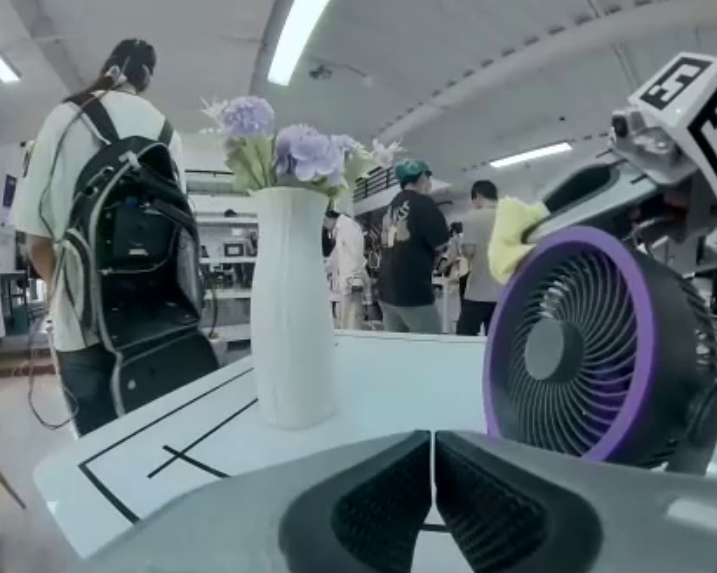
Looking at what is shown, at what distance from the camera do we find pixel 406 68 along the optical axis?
7.163 feet

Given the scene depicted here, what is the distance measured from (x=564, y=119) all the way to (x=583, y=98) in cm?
48.7

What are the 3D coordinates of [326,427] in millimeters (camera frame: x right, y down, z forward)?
(-39, 147, 263)

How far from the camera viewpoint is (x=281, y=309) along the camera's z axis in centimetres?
25.8

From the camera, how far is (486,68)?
188.6 cm

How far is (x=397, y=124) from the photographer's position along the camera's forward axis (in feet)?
10.624

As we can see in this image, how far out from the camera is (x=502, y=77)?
5.970ft

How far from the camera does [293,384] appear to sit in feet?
0.854

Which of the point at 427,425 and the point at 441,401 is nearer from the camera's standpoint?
the point at 427,425

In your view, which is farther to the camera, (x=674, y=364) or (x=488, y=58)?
(x=488, y=58)

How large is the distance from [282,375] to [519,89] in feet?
10.878

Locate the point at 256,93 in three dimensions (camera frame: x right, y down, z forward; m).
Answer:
(-1.252, -2.146, 2.664)

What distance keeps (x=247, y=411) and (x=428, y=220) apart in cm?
125.3

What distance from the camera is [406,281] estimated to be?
4.606 feet

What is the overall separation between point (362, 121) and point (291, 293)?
378.3cm

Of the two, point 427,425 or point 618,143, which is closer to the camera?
point 618,143

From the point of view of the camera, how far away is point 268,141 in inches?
9.11

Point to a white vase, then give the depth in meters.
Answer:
(291, 317), 0.260 meters
